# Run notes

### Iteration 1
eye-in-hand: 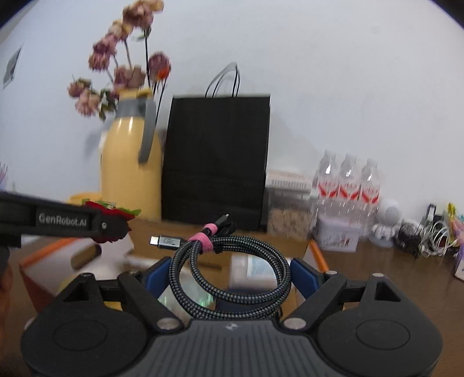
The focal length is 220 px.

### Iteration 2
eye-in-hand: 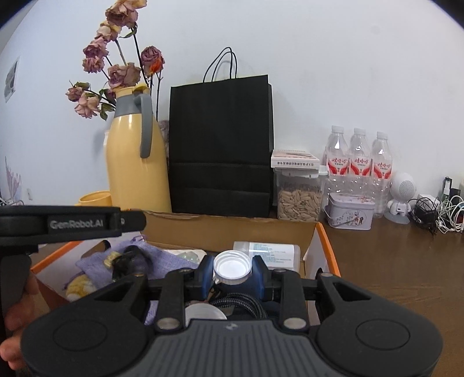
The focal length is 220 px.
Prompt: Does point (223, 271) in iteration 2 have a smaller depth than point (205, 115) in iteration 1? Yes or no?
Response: Yes

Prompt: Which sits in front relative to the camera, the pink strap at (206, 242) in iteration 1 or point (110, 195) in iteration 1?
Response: The pink strap at (206, 242) in iteration 1

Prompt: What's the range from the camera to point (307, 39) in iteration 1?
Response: Around 18.0 inches

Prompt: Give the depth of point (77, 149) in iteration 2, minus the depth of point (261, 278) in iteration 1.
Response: 19.6 inches

